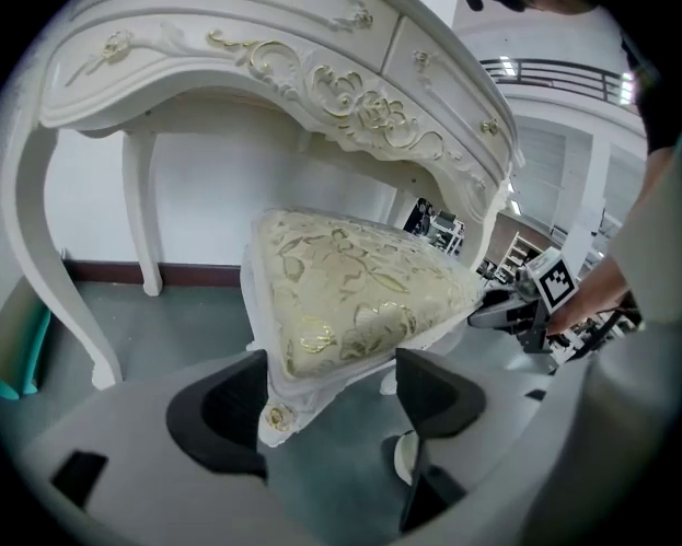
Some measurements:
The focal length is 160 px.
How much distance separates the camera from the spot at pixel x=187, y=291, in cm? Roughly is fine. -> It's roughly 51 cm from the lens.
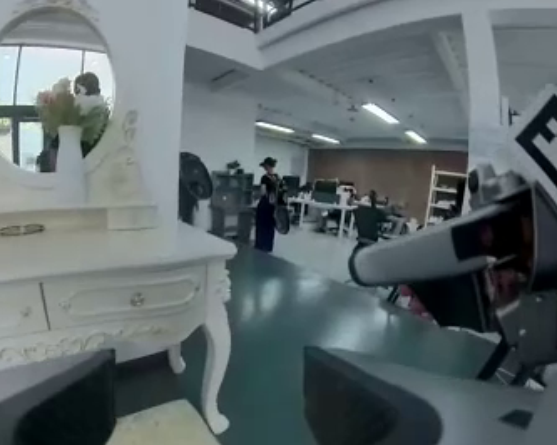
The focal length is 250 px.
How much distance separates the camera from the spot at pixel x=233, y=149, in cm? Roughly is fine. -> It's roughly 422 cm from the lens.
